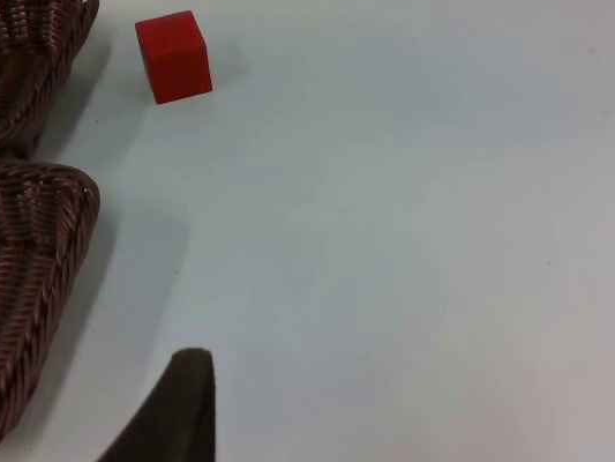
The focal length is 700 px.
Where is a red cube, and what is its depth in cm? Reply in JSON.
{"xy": [173, 57], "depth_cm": 55.2}
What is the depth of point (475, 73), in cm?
57.5
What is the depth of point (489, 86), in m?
0.56
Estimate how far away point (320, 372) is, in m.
0.42
